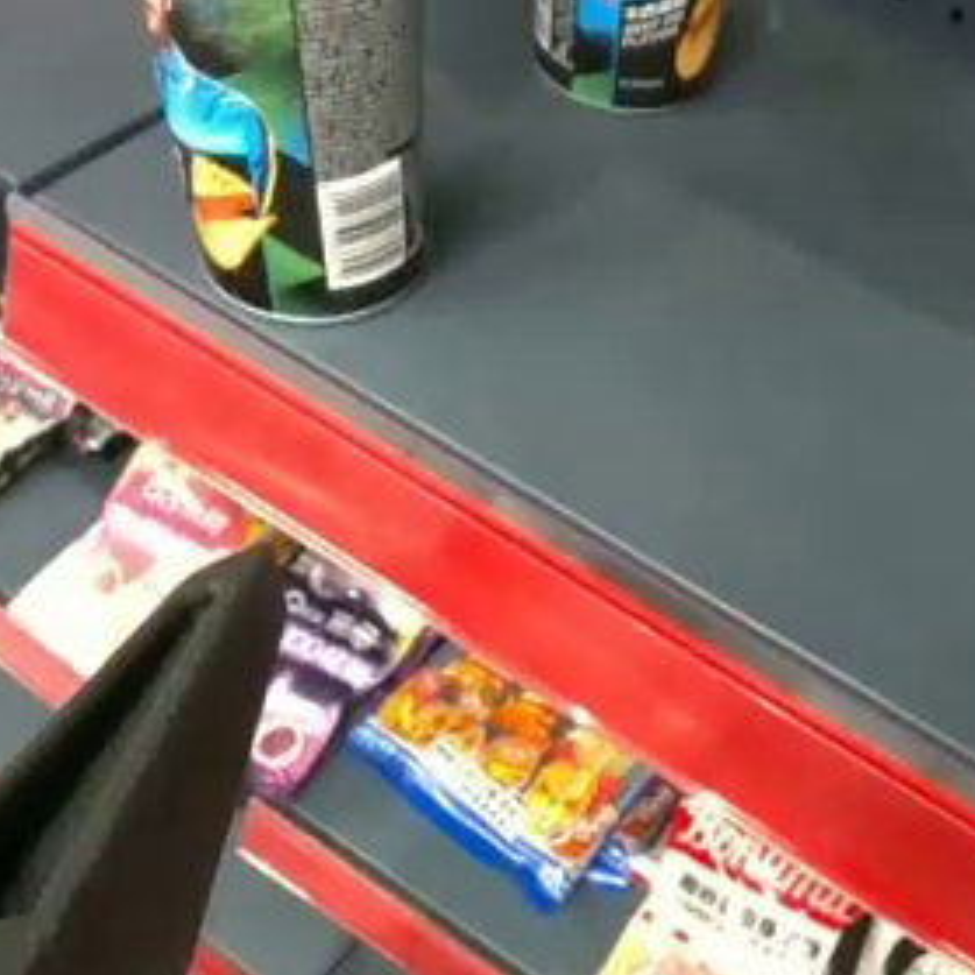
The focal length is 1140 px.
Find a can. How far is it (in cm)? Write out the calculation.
Pixel: (288, 68)
Edges: (176, 159), (414, 159)
Apparent size = 414 − 176 = 238 px
Physical size ≈ 6.0 cm
Distance from the camera = focal length × physical size ÷ apparent size = 1140 × 6.0 ÷ 238 = 28.7 cm
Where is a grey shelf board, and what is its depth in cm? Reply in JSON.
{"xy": [885, 351], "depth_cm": 34.7}
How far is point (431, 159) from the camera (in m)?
0.38
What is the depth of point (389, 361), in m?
0.32
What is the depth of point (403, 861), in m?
0.68
